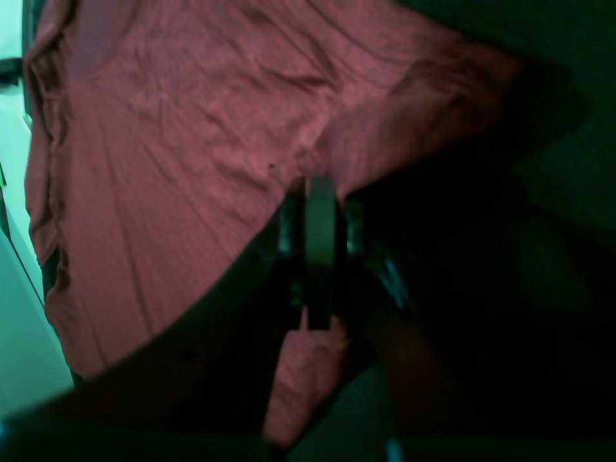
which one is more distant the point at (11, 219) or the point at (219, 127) The point at (11, 219).
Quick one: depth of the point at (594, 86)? 9.2 cm.
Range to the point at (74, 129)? 39.3 cm.
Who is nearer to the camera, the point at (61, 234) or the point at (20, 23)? The point at (20, 23).
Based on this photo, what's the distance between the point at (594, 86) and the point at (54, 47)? 46.9 cm.
